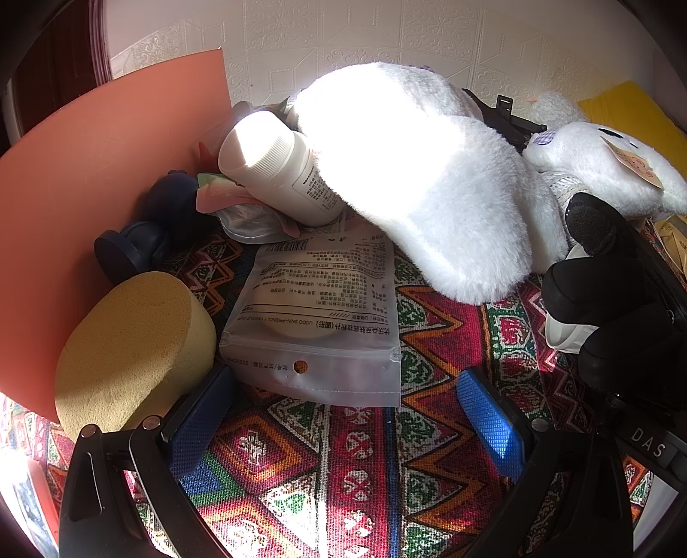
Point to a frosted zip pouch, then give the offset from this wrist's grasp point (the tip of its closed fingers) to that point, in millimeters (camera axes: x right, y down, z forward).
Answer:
[322, 318], offset (-9, -22, -18)

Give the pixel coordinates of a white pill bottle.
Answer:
(279,172)

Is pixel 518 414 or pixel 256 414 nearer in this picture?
pixel 518 414

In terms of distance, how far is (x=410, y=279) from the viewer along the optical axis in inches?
5.38

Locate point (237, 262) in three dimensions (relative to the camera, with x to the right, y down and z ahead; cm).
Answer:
(-6.3, -1.5, 14.8)

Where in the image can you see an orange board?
(95, 172)

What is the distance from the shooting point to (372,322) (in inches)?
4.44

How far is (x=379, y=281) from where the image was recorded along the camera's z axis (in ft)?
0.426

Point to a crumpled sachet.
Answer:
(241, 206)

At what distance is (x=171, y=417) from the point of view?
64 millimetres

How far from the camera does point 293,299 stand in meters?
0.118

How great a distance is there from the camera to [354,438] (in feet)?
0.292

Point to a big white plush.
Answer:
[430,180]

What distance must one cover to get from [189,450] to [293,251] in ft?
0.360

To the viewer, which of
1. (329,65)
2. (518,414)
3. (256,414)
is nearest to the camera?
(518,414)

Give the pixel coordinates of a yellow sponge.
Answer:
(129, 344)

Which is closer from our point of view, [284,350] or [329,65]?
[284,350]

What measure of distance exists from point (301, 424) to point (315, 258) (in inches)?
3.21

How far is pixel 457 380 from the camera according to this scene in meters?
0.101

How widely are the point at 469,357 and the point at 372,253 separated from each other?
0.244ft

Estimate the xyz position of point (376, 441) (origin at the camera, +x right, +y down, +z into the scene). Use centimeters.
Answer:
(1.3, 5.8, 8.8)

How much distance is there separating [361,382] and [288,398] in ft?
0.101

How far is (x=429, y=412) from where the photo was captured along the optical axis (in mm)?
94
